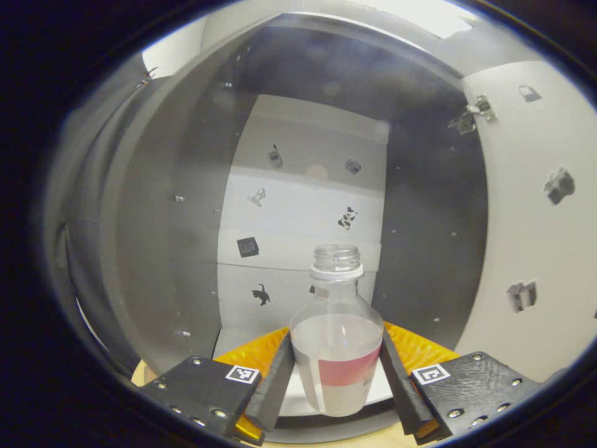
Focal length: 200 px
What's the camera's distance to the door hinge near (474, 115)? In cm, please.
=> 18 cm
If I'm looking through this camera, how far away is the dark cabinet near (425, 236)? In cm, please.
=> 30 cm
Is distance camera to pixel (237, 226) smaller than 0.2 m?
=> No
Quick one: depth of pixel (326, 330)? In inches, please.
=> 4 in
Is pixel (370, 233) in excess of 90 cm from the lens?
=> No
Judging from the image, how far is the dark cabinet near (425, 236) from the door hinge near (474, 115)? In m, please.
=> 0.27 m
